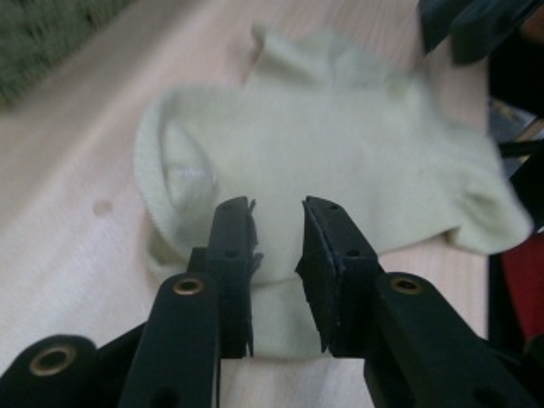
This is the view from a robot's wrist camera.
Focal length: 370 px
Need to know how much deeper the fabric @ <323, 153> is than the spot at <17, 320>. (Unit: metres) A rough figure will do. 0.06
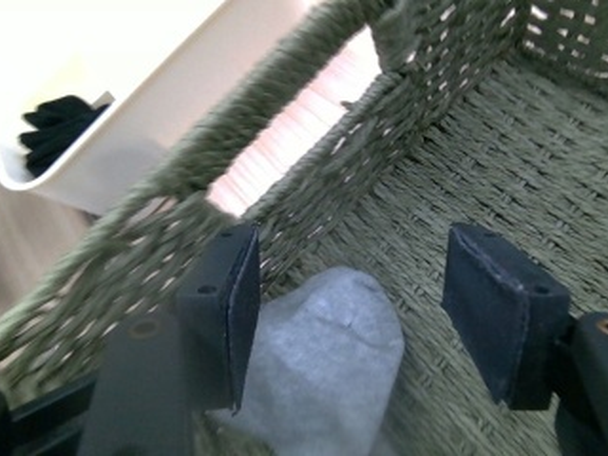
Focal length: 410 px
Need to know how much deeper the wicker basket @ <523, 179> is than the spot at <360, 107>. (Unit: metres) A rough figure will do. 0.03
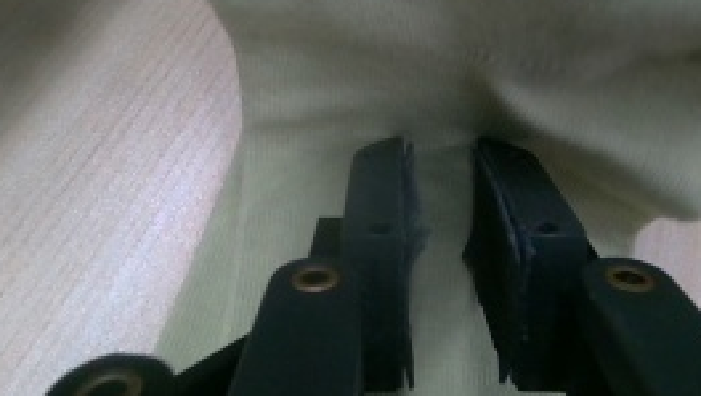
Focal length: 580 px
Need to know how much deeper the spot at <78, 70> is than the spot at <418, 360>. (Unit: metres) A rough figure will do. 0.02
